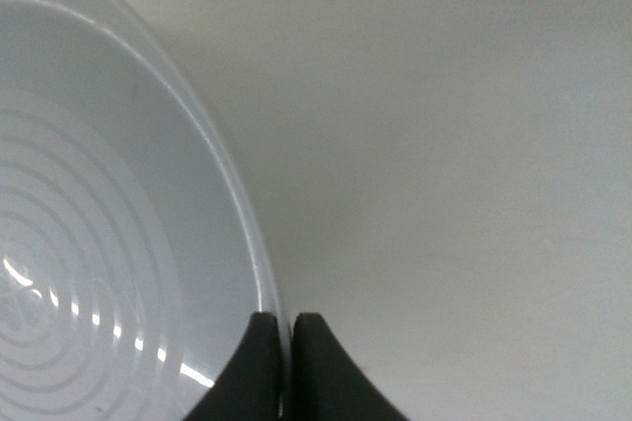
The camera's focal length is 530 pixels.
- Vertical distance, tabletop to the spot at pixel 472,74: 0.0 cm
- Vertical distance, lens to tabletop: 19.6 cm
